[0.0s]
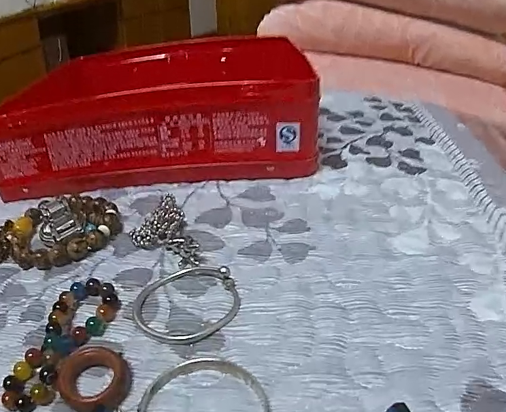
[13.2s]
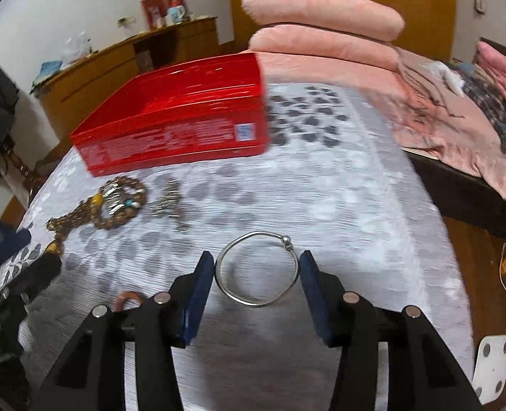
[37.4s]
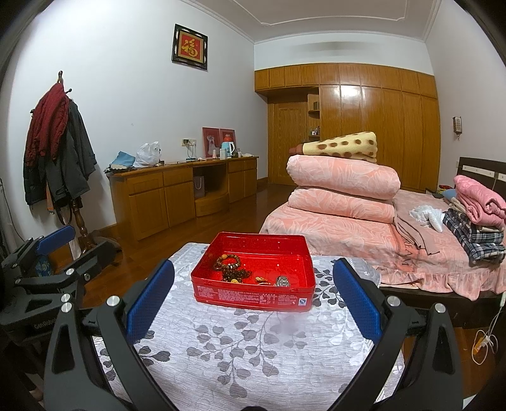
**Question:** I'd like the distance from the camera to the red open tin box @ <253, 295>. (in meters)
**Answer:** 0.341 m

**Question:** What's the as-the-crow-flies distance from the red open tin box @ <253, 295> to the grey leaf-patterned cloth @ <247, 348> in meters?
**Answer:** 0.104 m

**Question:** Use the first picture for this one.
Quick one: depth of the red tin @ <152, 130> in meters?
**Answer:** 0.265 m

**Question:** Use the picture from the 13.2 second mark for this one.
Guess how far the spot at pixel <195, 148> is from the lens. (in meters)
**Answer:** 0.217 m

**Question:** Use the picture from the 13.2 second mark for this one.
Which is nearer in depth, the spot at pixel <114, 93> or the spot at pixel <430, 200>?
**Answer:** the spot at pixel <430, 200>

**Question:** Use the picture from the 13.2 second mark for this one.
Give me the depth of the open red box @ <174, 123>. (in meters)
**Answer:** 0.193 m

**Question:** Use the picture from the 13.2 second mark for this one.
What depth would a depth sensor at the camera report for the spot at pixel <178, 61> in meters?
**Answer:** 1.814 m

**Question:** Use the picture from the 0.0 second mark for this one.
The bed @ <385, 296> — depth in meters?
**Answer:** 0.184 m

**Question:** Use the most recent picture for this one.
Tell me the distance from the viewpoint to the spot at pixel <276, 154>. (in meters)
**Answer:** 4.123 m

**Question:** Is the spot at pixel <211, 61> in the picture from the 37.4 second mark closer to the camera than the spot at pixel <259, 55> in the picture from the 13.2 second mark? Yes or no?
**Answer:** no

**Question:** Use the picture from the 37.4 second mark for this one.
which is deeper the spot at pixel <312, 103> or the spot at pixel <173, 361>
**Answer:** the spot at pixel <312, 103>

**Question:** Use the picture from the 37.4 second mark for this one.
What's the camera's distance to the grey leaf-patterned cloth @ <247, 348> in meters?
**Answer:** 0.262 m

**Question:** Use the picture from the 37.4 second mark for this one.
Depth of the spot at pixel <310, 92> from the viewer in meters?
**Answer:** 3.191 m

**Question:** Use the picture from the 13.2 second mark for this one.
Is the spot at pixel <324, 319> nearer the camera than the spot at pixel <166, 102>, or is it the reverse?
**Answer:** the spot at pixel <324, 319>

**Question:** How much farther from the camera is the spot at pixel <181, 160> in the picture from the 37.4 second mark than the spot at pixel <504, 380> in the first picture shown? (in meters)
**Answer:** 2.185 m

